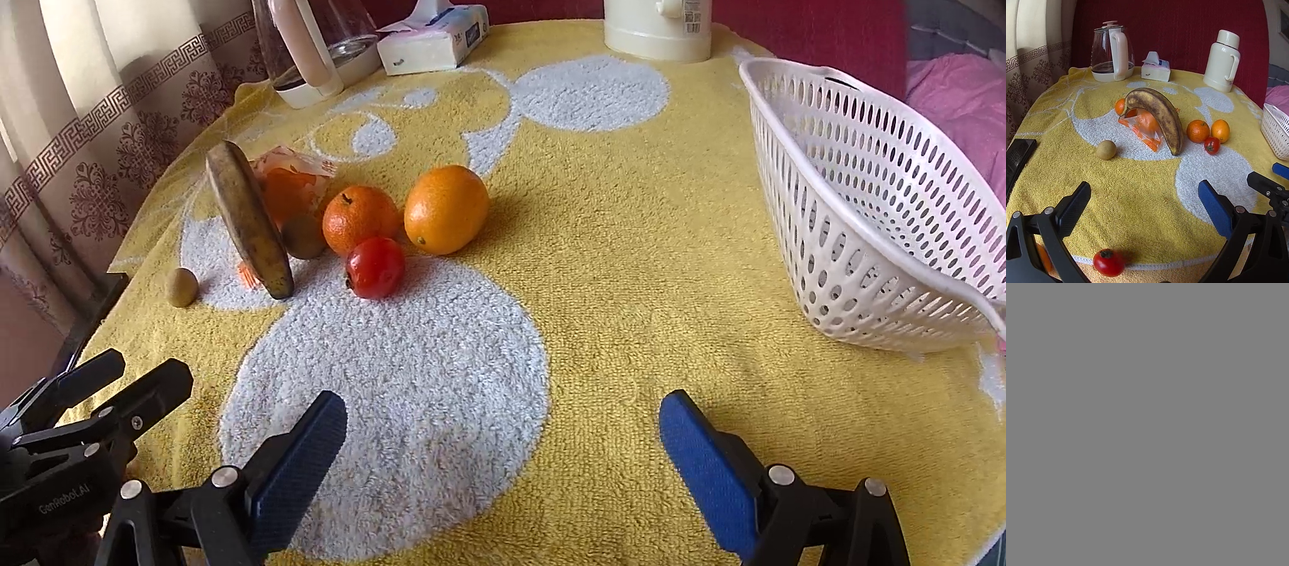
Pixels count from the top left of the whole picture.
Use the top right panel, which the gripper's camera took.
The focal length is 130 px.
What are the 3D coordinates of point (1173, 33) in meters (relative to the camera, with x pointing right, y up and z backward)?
(0.190, 0.770, -0.715)

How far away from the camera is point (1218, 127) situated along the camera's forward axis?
0.692 ft

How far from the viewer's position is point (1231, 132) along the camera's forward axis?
25.0 cm

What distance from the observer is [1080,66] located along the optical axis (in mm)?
845

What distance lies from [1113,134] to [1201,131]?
0.474ft

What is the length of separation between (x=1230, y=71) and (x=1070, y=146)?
1.727 ft

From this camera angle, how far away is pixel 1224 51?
1.085ft

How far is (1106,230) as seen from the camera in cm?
11.2

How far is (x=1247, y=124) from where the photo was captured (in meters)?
0.281

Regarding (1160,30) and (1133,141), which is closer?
(1133,141)

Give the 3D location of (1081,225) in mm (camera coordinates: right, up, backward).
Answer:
(-71, -90, -111)

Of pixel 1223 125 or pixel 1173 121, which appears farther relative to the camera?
pixel 1223 125

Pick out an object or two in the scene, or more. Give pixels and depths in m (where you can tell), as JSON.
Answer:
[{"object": "black phone", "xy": [1008, 178]}, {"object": "cream thermos", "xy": [1223, 61], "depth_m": 0.355}, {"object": "glass kettle", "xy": [1112, 56]}, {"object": "red tomato", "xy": [1212, 145], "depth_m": 0.190}, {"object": "tissue pack", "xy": [1156, 69], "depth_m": 0.386}, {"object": "orange plastic bag", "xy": [1145, 128], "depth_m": 0.199}]

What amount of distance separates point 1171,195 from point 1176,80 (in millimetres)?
399

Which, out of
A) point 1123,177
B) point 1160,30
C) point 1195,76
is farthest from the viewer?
point 1160,30

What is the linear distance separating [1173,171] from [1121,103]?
148mm

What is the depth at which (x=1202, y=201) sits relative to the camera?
0.316 ft

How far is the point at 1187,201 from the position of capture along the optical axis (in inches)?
5.64
